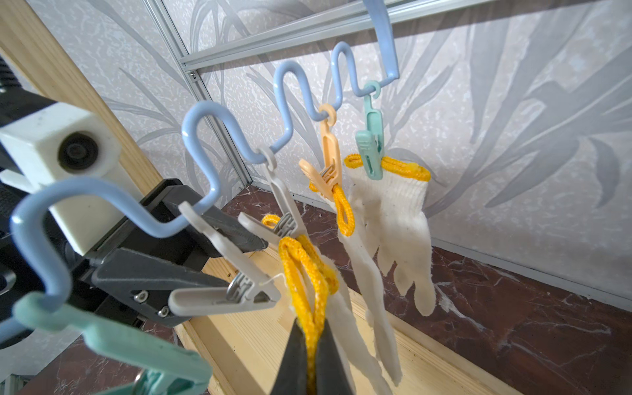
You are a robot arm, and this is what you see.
Which is nearer to us in this shot, the spot at (69, 133) or the spot at (181, 171)?
the spot at (69, 133)
How far is the spot at (69, 133) located from the spot at (521, 58)?
0.406 m
ok so the spot at (509, 280) and the spot at (480, 123), which one is further away from the camera in this shot
the spot at (509, 280)
What's the camera's distance to the spot at (321, 324)?
0.083 m
I'd like the distance from the camera to the spot at (521, 58).
0.253 m
